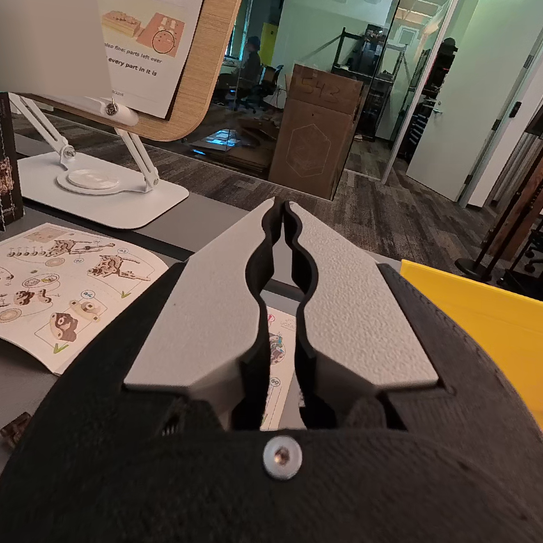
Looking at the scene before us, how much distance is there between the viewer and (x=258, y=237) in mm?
106

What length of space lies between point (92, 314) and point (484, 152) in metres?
4.22

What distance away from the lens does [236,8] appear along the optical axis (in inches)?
11.27

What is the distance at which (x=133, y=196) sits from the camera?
0.46m

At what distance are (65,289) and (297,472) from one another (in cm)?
28.6

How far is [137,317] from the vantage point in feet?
0.27

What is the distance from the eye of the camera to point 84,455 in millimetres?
60

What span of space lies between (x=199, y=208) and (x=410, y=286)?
17.23 inches

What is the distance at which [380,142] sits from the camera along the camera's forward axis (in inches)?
163.94

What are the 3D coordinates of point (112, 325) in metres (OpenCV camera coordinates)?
(-0.037, 0.012, 0.081)

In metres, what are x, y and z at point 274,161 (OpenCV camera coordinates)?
(0.032, -0.955, 2.722)

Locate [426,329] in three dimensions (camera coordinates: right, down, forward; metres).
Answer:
(0.035, 0.012, 0.076)

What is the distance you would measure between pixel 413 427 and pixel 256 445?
0.03 metres

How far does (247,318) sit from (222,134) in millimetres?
3696

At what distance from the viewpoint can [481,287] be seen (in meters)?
0.27

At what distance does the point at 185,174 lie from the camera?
249.8 cm

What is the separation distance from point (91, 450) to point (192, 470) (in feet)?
0.06

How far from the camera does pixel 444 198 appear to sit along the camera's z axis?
380.4 cm
